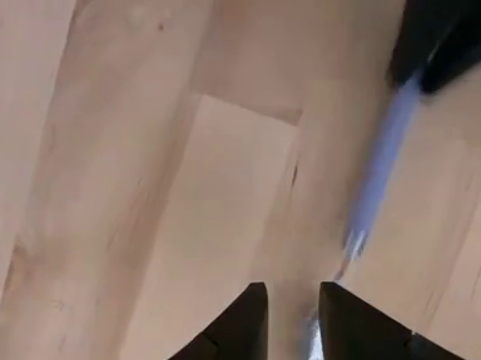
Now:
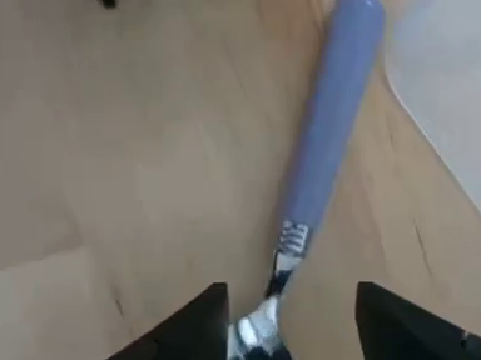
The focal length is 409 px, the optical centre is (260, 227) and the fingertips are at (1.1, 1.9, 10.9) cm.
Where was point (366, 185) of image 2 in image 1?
[478, 205]
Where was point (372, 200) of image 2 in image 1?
[476, 216]
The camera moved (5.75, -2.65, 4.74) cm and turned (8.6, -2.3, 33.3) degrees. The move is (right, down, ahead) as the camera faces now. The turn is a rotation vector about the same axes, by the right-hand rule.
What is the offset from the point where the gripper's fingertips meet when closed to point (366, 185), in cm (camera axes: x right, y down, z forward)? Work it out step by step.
In image 1: (478, 205)
Lens distortion: small
With the camera's turn undone = (478, 205) rotated by (-8.6, 2.3, -33.3) degrees = (463, 142)
Parallax in x = 463 - 366 = 97 px
Pixels from centre = 463 - 260 = 203 px
Depth = (focal length * move right - pixels from centre * move ahead) / parallax = (409 * 5.75 - 203 * 4.74) / 97 = (2351.75 - 962.22) / 97 = 1389.53 / 97 = 14.3 cm
Right of the camera = (x - centre x) * depth / focal length = (366 - 260) * 14.3 / 409 = 3.7 cm
Down from the camera = (y - centre y) * depth / focal length = (185 - 227) * 14.3 / 409 = -1.5 cm
Offset = (right, down, depth) - fingertips = (3.7, -1.5, 14.3) - (1.1, 1.9, 10.9) = (2.6, -3.4, 3.4) cm
Would the fingertips close on that exact spot? no
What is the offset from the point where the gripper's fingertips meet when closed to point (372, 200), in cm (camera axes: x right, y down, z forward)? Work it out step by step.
In image 1: (476, 216)
Lens distortion: small
With the camera's turn undone = (476, 216) rotated by (-8.6, 2.3, -33.3) degrees = (468, 152)
Parallax in x = 468 - 372 = 96 px
Pixels from centre = 468 - 260 = 208 px
Depth = (focal length * move right - pixels from centre * move ahead) / parallax = (409 * 5.75 - 208 * 4.74) / 96 = (2351.75 - 985.92) / 96 = 1365.83 / 96 = 14.2 cm
Right of the camera = (x - centre x) * depth / focal length = (372 - 260) * 14.2 / 409 = 3.9 cm
Down from the camera = (y - centre y) * depth / focal length = (200 - 227) * 14.2 / 409 = -0.9 cm
Offset = (right, down, depth) - fingertips = (3.9, -0.9, 14.2) - (1.1, 1.9, 10.9) = (2.8, -2.8, 3.3) cm
Would the fingertips close on that exact spot? no
